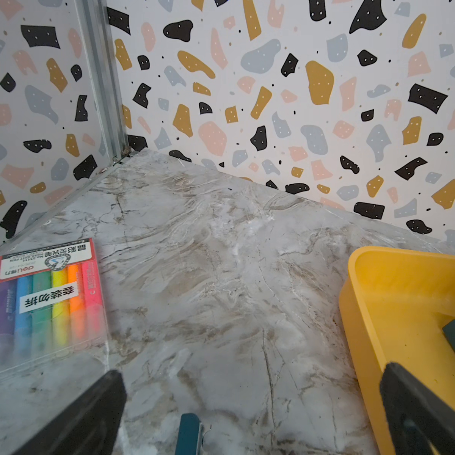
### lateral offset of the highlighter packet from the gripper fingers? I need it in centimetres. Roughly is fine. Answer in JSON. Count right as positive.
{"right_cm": -19}

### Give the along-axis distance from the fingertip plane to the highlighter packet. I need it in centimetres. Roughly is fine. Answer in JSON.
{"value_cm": 12}

